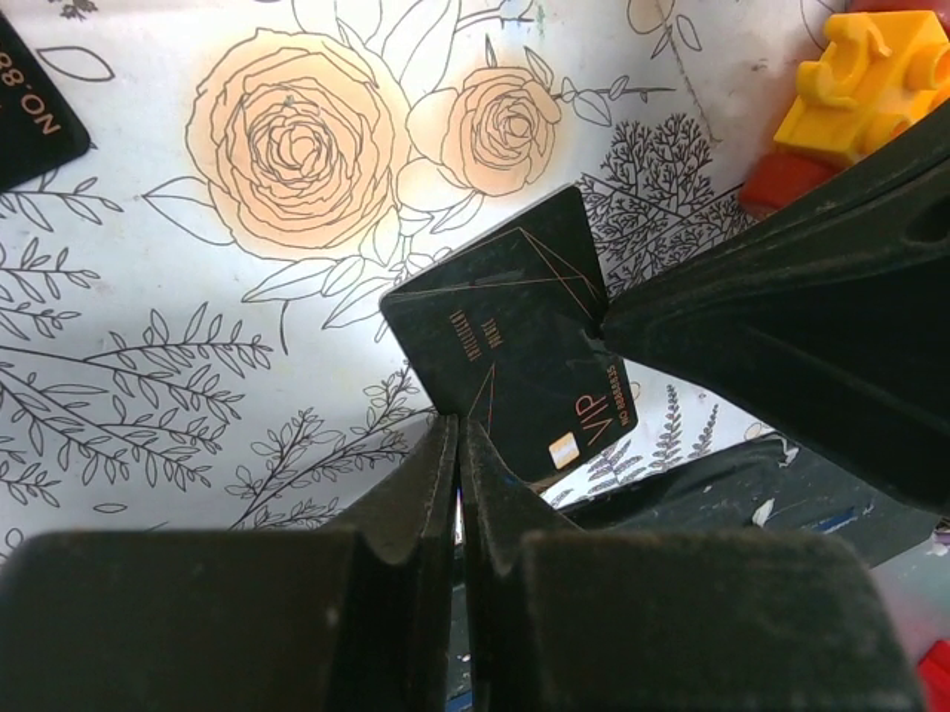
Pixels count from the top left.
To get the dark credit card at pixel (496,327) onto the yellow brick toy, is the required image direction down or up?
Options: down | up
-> up
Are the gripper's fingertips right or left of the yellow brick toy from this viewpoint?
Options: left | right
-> left
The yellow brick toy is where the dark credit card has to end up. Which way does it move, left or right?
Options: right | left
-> right
